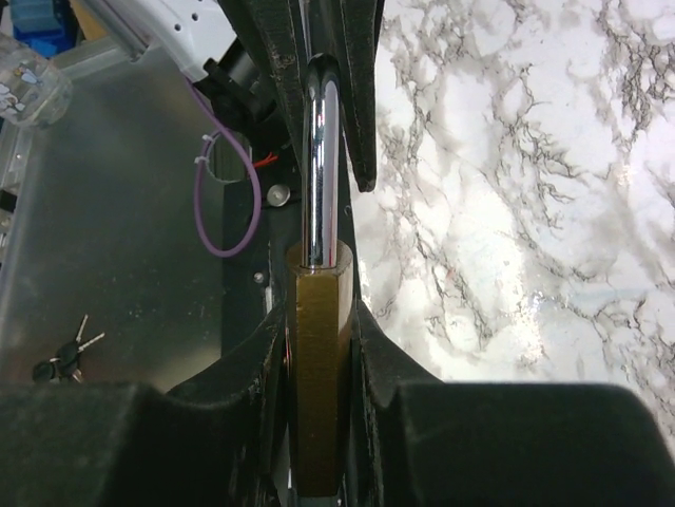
Q1. In this picture, how far from the camera is point [419, 16]? Answer in a sentence.
A1. From the lens, point [419, 16] is about 52.9 cm away.

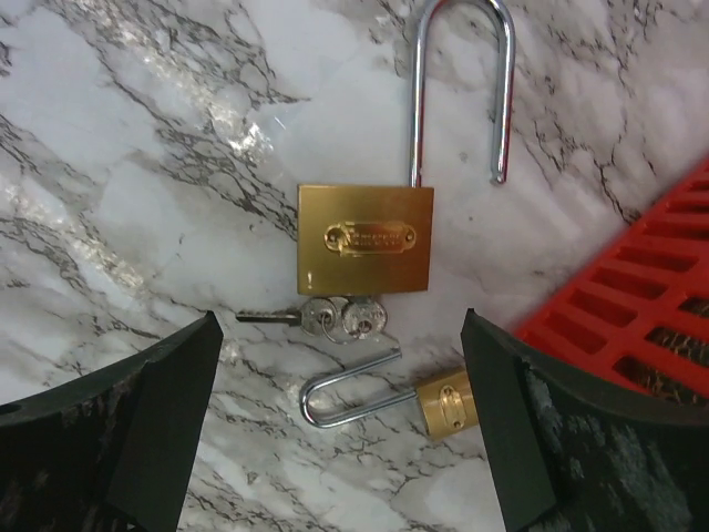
Q2. In this picture, how far from the camera is point [199, 454]? Answer in a sentence.
A2. From the lens, point [199, 454] is about 20.1 cm away.

